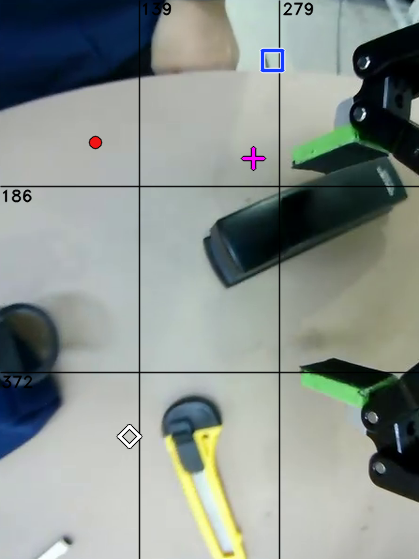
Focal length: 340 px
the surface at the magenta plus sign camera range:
203 millimeters.
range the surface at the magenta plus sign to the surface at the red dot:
106 millimeters.
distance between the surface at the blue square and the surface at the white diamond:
1303 millimeters.
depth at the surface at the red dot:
209 millimeters.
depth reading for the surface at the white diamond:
201 millimeters.
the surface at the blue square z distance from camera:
1080 millimeters.
